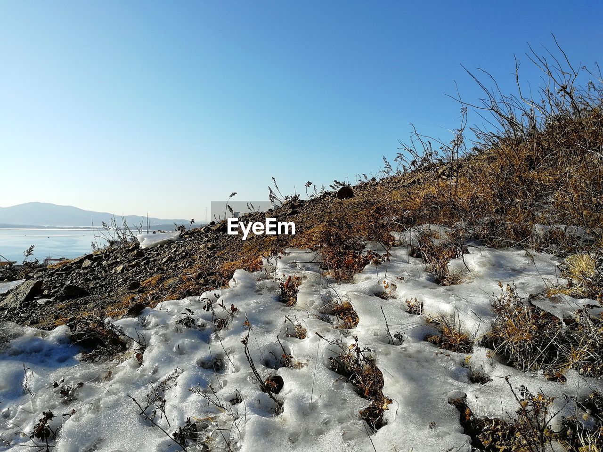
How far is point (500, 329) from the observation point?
259 centimetres

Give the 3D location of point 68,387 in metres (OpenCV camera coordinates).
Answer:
(-1.92, 1.33, 2.87)

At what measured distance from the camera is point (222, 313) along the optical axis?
361 centimetres

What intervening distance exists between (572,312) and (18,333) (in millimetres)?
5137

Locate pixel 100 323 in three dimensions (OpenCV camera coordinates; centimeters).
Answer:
(-205, 99, 353)

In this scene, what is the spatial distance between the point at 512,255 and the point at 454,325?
4.88 feet

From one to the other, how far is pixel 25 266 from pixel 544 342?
912 centimetres

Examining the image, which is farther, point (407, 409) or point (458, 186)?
point (458, 186)

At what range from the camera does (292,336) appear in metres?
3.19

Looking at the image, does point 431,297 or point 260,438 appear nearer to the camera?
point 260,438

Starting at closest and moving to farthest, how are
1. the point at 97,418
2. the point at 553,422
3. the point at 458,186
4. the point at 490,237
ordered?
the point at 553,422 → the point at 97,418 → the point at 490,237 → the point at 458,186

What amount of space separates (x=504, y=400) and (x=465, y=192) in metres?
3.44

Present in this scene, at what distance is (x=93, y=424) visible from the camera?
98.3 inches

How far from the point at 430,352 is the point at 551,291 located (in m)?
1.20

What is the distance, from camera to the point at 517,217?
4105mm

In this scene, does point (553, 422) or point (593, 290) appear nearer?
point (553, 422)

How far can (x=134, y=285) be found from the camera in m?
4.89

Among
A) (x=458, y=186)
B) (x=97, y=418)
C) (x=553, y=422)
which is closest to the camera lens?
(x=553, y=422)

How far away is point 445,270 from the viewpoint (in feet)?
11.8

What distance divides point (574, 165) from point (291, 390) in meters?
4.34

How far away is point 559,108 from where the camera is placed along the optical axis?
5.10 meters

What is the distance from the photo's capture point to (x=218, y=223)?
684cm

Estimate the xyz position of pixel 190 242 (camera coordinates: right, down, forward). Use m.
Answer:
(-2.00, 0.30, 6.27)
